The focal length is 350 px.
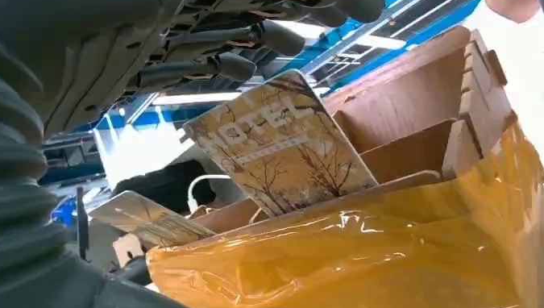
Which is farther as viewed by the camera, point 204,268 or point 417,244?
point 204,268

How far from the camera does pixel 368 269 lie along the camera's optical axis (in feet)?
0.398

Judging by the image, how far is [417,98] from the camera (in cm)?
23.0

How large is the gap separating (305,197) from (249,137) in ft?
0.107

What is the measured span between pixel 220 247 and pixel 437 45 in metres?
0.184

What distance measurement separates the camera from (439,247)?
0.344ft

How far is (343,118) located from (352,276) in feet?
0.522

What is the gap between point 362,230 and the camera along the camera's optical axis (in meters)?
0.119

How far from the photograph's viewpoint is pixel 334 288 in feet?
0.429

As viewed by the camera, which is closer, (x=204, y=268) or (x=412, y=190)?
(x=412, y=190)

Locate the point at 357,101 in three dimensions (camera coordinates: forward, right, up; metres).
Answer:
(0.256, 0.064, 0.039)

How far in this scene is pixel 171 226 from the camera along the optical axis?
0.183 meters

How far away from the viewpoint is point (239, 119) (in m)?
0.119

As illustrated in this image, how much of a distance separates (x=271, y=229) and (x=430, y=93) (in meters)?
0.150

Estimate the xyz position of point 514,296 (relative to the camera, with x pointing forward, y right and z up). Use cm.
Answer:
(9.6, 7.3, -4.3)

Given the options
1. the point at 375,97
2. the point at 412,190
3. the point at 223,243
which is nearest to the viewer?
the point at 412,190

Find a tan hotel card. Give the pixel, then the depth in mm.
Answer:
(278, 148), 122 mm

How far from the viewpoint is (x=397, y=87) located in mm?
237
